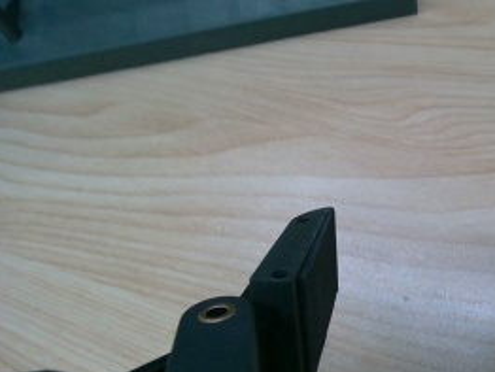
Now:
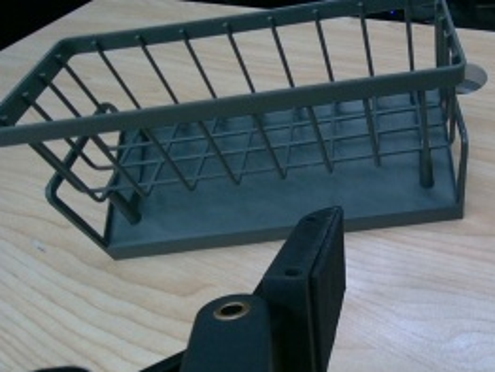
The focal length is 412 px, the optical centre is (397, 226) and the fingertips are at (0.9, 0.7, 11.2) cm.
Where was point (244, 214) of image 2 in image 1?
[156, 21]
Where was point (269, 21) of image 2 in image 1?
out of view
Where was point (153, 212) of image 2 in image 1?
[38, 25]
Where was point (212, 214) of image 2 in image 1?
[114, 23]
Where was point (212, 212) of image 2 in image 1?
[113, 21]
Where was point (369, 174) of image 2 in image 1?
out of view
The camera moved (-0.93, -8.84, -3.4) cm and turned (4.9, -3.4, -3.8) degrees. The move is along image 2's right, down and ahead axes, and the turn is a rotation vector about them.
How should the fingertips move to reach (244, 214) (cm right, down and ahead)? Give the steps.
Same point in image 1: (156, 21)
Lens distortion: small
Corrected for the turn = (156, 21) rotated by (-4.9, 3.4, 3.8) degrees = (208, 55)
Shift in y = 55 - 214 = -159 px
Pixels from centre = 55 - 226 = -171 px
Depth = (focal length * move down - pixels from centre * move ahead) / shift = (412 * (-8.84) - (-171) * (-3.4)) / (-159) = (-3642.08 - 581.4) / (-159) = -4223.48 / (-159) = 26.6 cm
Right of the camera = (x - centre x) * depth / focal length = (244 - 397) * 26.6 / 412 = -9.9 cm
Down from the camera = (y - centre y) * depth / focal length = (214 - 226) * 26.6 / 412 = -0.8 cm
From the fingertips = (right, down, depth) - fingertips = (-9.9, -0.8, 26.6) - (0.9, 0.7, 11.2) = (-10.8, -1.5, 15.4) cm
Between the fingers? no
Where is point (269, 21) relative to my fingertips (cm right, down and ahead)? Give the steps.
Same point in image 1: out of view, so can't triangulate
Depth ~ 24.4 cm
Right of the camera = (x - centre x) * depth / focal length = (269 - 397) * 24.4 / 412 = -7.6 cm
Down from the camera = (y - centre y) * depth / focal length = (21 - 226) * 24.4 / 412 = -12.1 cm
From the fingertips = (right, down, depth) - fingertips = (-7.6, -12.1, 24.4) - (0.9, 0.7, 11.2) = (-8.5, -12.8, 13.2) cm
Between the fingers? no
